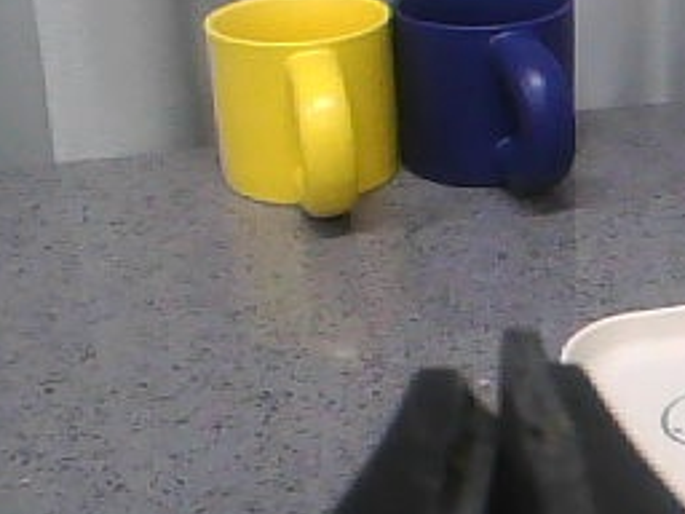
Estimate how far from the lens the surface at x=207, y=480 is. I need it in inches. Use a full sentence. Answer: From where the picture was taken, the surface at x=207, y=480 is about 17.2in away.
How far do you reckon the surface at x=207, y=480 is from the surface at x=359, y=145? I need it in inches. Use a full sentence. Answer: The distance from the surface at x=207, y=480 to the surface at x=359, y=145 is 8.6in.
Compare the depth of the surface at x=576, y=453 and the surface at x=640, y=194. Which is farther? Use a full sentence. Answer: For the surface at x=576, y=453 versus the surface at x=640, y=194, the deeper object is the surface at x=640, y=194.
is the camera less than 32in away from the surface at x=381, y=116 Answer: yes
